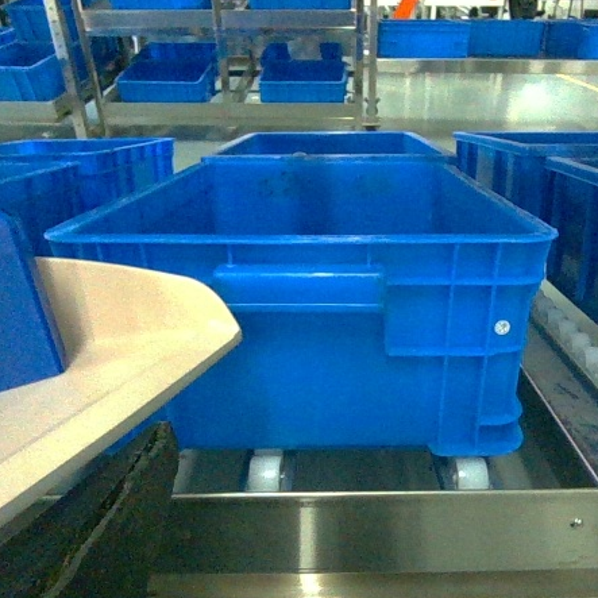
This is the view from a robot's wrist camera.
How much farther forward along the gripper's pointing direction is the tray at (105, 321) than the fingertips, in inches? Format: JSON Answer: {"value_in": 7.5}
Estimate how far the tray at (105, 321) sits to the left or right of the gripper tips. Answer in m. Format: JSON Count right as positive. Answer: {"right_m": -0.150}
